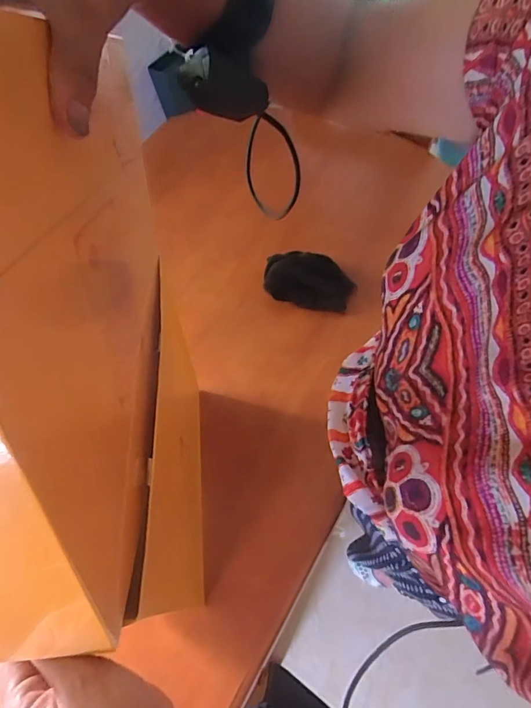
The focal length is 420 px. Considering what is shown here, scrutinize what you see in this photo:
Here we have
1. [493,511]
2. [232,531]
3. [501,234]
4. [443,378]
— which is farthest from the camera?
[232,531]

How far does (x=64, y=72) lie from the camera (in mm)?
188

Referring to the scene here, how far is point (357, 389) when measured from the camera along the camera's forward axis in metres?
0.431

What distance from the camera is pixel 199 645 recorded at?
52.7 centimetres

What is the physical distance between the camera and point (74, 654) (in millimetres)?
245

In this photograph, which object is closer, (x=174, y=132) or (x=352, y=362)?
(x=352, y=362)

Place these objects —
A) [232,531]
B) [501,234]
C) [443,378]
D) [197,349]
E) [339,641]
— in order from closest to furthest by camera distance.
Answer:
[501,234], [443,378], [232,531], [197,349], [339,641]

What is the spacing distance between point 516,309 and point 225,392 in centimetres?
49.4

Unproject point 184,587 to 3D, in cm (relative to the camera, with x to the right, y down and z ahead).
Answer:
(-10.8, 31.2, 56.2)

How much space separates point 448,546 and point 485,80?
28.4cm

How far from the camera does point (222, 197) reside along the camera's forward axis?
2.772ft

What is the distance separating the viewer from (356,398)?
1.396ft

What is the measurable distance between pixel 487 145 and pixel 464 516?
0.224 meters

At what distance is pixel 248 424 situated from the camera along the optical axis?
2.145ft

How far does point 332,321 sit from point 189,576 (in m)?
0.443

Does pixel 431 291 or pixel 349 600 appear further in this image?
pixel 349 600

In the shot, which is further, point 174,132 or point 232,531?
point 174,132

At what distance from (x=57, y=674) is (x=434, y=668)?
110.0 cm

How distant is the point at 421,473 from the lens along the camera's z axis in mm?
261

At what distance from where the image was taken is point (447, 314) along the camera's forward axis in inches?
11.36

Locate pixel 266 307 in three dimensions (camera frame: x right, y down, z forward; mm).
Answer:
(2, -83, 748)

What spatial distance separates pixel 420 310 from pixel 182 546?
0.475 metres

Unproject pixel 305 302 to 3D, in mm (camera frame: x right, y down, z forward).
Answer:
(68, -87, 715)
